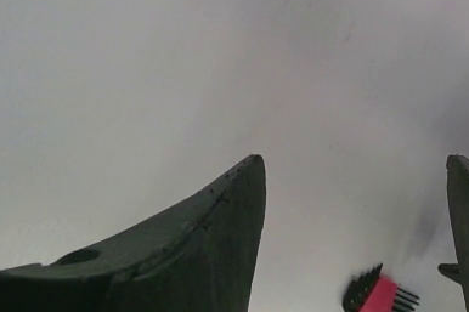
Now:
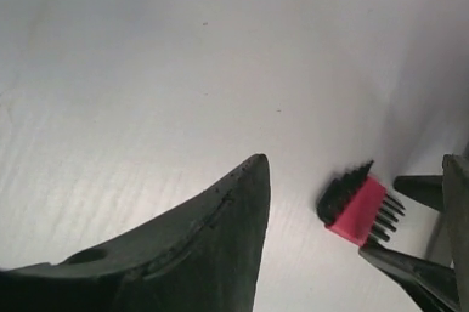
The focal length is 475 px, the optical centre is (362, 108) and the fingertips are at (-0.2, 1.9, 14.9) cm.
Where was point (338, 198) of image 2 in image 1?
[358, 294]
